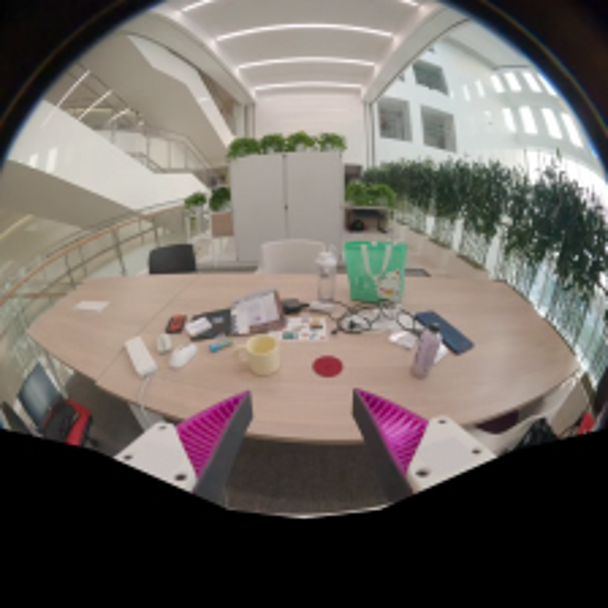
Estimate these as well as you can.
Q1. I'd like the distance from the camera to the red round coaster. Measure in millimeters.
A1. 694 mm, roughly.

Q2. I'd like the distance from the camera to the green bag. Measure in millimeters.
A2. The depth is 961 mm.

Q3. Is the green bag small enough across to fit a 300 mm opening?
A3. Yes

